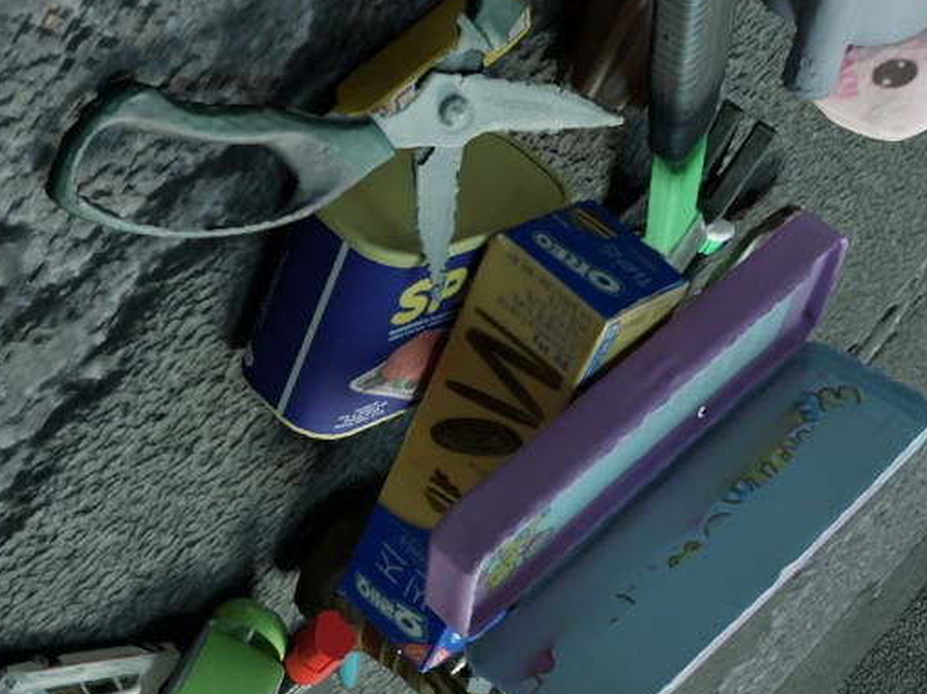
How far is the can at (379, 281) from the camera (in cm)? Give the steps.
Opposite edges: (508, 138), (285, 425)
Physical span: about 13.8 cm
Span in pixels = sqrt((508 - 285)^2 + (425 - 138)^2) = 363 px
Focal length: about 1680 px
Distance = focal length * physical span / span in pixels = 1680 * 13.8 / 363 = 63.9 cm
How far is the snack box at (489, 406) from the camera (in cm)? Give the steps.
Opposite edges: (617, 218), (366, 617)
Physical span: about 18.7 cm
Span in pixels = sqrt((617 - 366)^2 + (617 - 218)^2) = 471 px
Distance = focal length * physical span / span in pixels = 1680 * 18.7 / 471 = 66.7 cm
